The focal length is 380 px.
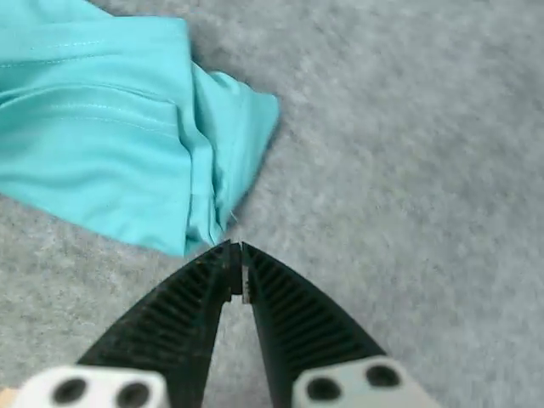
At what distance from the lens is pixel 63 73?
0.203 metres

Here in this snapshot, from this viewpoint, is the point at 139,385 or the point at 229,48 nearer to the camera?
the point at 139,385

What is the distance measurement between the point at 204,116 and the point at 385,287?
6.29 inches

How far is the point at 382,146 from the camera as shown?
230mm

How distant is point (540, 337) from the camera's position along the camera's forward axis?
11.03 inches

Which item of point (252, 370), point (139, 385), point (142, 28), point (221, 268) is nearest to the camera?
point (139, 385)

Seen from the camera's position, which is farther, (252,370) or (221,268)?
(252,370)

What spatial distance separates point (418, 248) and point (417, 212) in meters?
0.025

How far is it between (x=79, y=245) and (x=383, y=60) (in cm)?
20.5

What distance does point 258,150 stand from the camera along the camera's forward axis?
0.734ft

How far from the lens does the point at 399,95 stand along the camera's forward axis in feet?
0.731

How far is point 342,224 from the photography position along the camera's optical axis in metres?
0.241

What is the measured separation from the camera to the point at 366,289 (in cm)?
25.5

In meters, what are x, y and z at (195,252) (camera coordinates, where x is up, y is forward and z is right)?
(-0.033, 0.236, -0.043)

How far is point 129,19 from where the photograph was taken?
20.0 cm

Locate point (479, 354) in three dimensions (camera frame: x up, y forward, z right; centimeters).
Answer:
(-11.2, 27.9, 15.4)

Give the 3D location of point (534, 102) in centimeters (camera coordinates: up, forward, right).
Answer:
(5.8, 23.1, 16.0)

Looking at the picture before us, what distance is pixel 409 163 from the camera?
0.234m

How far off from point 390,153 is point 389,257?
2.69 inches

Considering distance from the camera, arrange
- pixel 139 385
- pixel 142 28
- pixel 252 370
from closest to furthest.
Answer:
1. pixel 139 385
2. pixel 142 28
3. pixel 252 370

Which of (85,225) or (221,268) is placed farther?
(85,225)

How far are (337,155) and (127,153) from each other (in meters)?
0.121

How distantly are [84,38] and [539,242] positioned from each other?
30.3 cm
